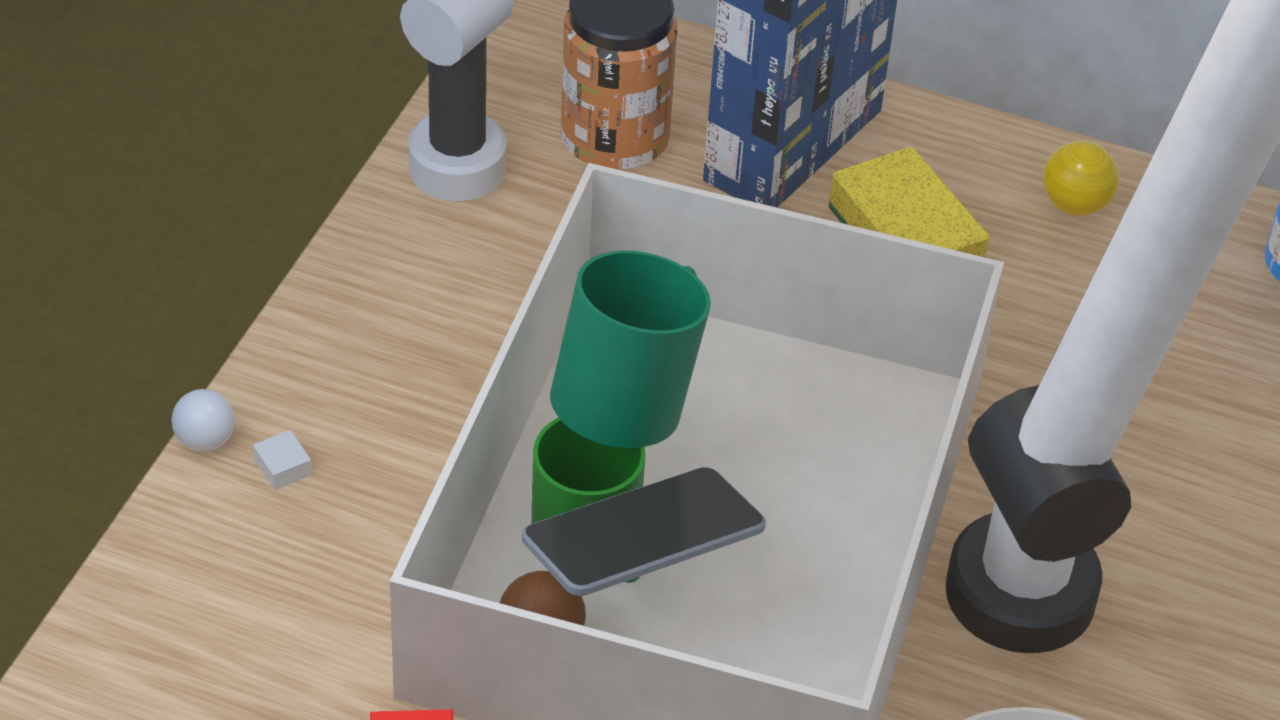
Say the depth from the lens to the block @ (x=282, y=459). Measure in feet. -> Approximately 6.1 feet.
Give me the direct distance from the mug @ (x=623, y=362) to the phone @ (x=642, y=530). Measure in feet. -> Approximately 0.4 feet.
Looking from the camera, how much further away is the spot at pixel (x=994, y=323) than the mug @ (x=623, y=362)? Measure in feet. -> Approximately 0.9 feet.
